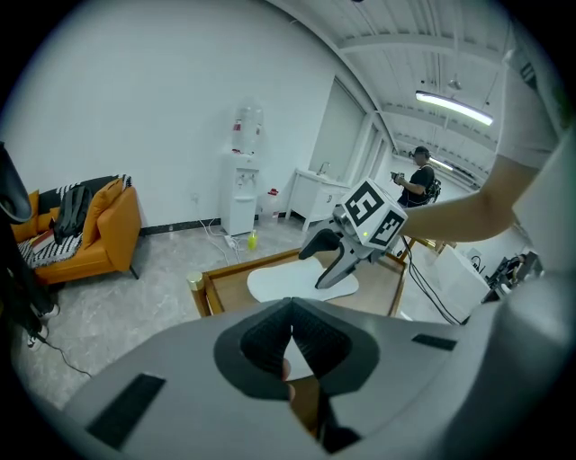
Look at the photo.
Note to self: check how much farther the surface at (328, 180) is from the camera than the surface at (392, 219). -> approx. 1.53 meters
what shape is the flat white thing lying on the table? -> it's a wide, irregular shape with rounded edges.
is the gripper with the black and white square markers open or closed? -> it's open, with a gap between its two dark fingers.
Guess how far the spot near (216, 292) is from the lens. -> approx. 0.21 meters
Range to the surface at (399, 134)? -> approx. 2.98 meters
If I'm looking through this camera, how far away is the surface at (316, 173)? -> approx. 2.17 meters
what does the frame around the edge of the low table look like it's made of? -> wood
